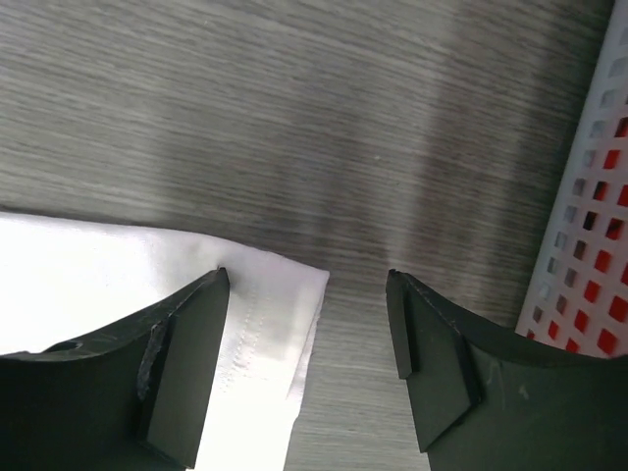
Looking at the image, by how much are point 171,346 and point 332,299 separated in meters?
0.084

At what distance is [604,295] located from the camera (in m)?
0.116

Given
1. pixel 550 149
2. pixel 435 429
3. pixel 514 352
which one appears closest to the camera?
pixel 514 352

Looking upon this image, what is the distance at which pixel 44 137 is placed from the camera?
0.430ft

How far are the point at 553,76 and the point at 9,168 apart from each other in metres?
0.207

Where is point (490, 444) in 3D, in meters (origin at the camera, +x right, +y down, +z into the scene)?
(0.032, 0.039, 0.070)

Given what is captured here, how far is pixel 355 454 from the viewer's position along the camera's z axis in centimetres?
18.7

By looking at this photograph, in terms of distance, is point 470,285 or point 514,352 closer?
point 514,352

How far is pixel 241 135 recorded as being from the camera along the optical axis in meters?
0.141

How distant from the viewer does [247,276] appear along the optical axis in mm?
154

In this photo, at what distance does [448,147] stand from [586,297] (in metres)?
0.072

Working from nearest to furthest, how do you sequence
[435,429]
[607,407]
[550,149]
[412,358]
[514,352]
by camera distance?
[607,407], [514,352], [435,429], [412,358], [550,149]

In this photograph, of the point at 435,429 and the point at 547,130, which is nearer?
the point at 435,429

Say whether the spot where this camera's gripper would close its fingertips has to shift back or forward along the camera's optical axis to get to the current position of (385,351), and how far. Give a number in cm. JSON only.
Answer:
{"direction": "forward", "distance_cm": 2.5}

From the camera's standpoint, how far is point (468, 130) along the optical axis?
0.154 meters

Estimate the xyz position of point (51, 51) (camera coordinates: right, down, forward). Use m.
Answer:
(-0.087, -0.060, 0.125)

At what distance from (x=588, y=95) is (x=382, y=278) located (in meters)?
0.108

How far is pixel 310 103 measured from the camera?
142 mm

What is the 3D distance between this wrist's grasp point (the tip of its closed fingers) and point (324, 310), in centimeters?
2.2

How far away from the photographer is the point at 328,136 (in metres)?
0.146

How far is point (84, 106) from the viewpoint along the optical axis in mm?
130

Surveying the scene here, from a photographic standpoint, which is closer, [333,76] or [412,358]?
[412,358]

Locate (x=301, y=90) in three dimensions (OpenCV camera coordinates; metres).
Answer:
(-0.005, -0.053, 0.140)

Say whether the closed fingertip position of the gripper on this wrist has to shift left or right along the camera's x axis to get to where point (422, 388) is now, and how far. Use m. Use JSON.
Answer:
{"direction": "right", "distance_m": 0.033}

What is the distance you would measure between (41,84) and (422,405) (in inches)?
6.20

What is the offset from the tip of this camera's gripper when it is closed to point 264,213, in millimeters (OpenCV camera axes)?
(-17, -26, 0)

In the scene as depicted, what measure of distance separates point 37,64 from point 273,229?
0.096 m
